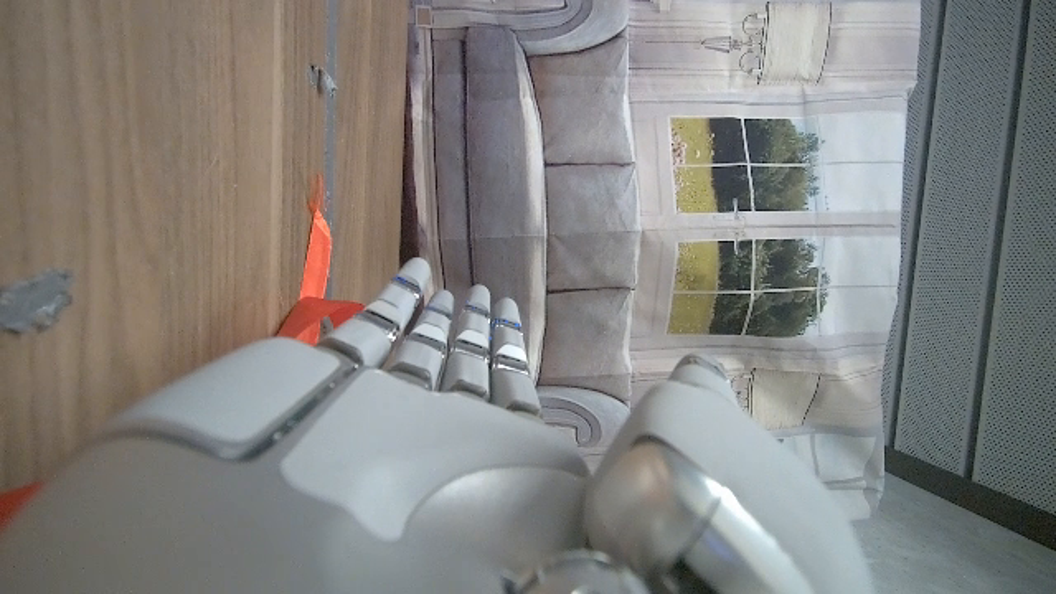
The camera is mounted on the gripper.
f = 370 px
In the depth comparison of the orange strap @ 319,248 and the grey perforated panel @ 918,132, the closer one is the orange strap.
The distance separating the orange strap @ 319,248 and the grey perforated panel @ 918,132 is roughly 175 centimetres.
